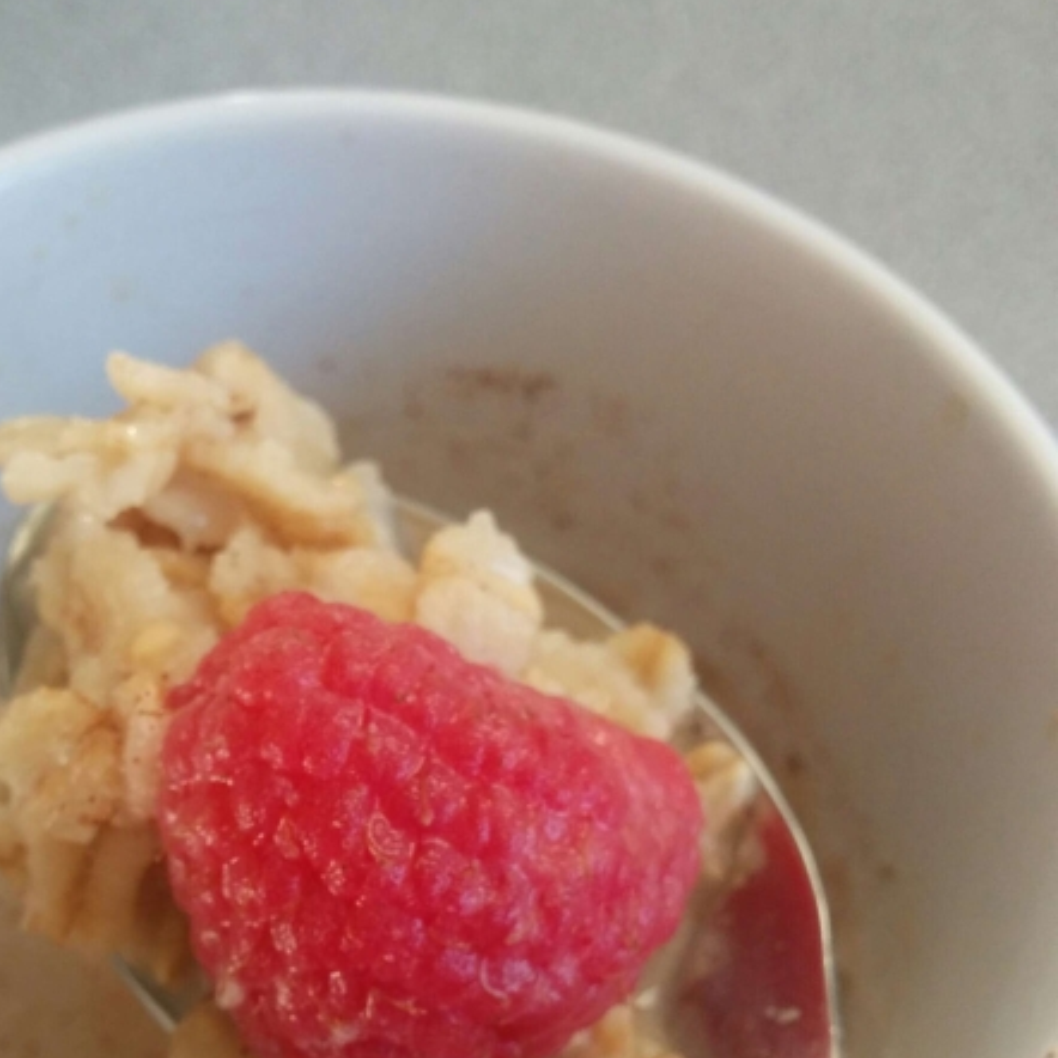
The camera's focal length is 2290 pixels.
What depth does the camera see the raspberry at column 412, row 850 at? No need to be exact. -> 10 centimetres, roughly.
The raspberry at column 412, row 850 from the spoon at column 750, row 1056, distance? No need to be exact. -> approx 3 centimetres
